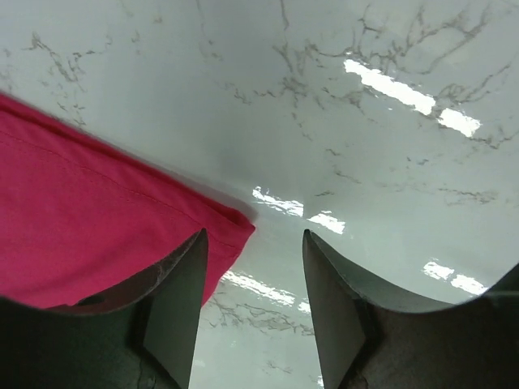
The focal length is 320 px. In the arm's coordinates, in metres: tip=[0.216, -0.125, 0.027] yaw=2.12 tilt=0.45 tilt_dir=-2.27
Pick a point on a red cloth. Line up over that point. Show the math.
Red cloth: at (89, 215)
Where the gripper would land: (259, 219)
Offset right in the image ≈ -0.097 m
Offset up in the image ≈ -0.003 m
Image right, in the arm's axes = (cos(yaw), sin(yaw)) = (cos(2.12), sin(2.12)) = (-0.522, 0.853)
Image up, in the arm's axes = (-sin(yaw), cos(yaw)) = (-0.853, -0.522)
Move = offset right × image right + offset up × image up = -0.097 × (-0.522, 0.853) + (-0.003) × (-0.853, -0.522) = (0.053, -0.081) m
Goal = tip + move = (0.216, -0.125) + (0.053, -0.081) = (0.269, -0.206) m
Length of the move = √(0.053² + (-0.081)²) = 0.097 m
Lined up before moving (within 0.02 m)? 0.097 ≥ 0.02, so no
